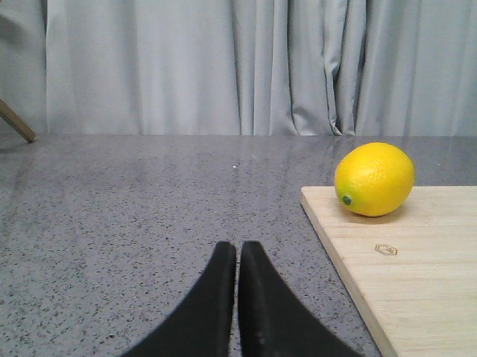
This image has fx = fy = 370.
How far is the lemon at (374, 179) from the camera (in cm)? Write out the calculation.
Real size ~ 7.1 cm
Endpoints: (335, 179), (414, 179)
Apparent size = 414 - 335 = 79 px
Distance = focal length * real size / apparent size = 370 * 7.1 / 79 = 33.3 cm
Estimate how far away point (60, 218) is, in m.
0.385
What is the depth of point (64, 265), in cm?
30.5
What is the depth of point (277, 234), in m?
0.357
